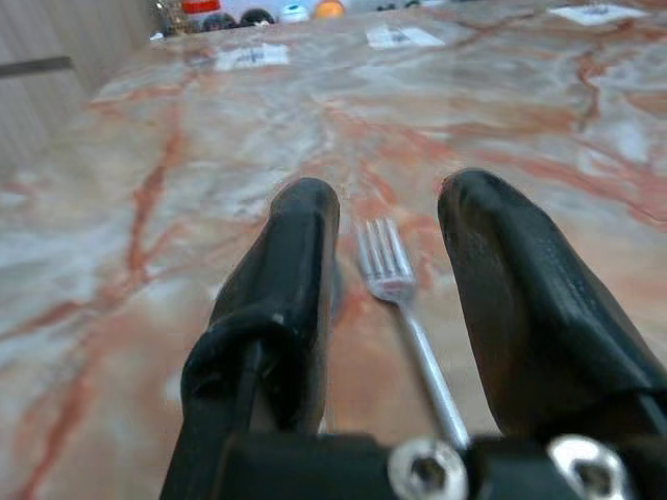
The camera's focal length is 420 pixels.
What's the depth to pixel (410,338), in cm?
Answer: 18.1 centimeters
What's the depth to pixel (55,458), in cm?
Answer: 15.3 centimeters
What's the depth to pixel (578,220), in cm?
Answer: 23.2 centimeters
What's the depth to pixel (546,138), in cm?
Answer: 31.0 centimeters
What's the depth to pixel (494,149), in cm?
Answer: 30.4 centimeters
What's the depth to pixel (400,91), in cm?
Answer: 41.6 centimeters
